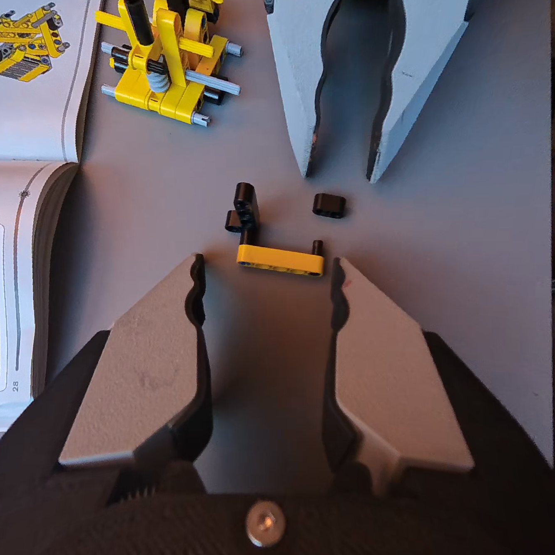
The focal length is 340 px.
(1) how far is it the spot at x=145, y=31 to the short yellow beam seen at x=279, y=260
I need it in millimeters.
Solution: approx 109 millimeters
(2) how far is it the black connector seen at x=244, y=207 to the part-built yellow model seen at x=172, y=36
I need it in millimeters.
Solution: approx 83 millimeters
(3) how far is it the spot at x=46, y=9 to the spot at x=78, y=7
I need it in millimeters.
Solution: approx 17 millimeters
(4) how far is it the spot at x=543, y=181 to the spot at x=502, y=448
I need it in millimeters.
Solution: approx 174 millimeters
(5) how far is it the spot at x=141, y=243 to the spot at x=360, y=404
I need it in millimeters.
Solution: approx 123 millimeters
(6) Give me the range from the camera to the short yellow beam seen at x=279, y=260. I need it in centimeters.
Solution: Looks like 14.9 centimeters.
